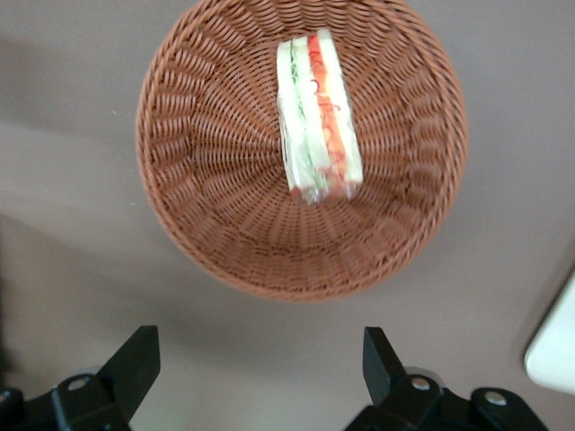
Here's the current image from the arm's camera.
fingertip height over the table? I'd estimate 22.9 cm.
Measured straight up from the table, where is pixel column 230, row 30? Its height is 3.1 cm.
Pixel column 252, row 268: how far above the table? It's 3.5 cm up.
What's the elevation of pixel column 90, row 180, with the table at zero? It's 0.0 cm up.
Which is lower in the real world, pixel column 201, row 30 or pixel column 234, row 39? Pixel column 234, row 39 is lower.
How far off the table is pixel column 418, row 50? Its height is 5.4 cm.
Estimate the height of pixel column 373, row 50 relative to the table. It's 2.1 cm up.
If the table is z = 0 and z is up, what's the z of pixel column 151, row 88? Its height is 5.5 cm.
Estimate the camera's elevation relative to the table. The camera is at 36.5 cm.
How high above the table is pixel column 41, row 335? It's 0.0 cm up.
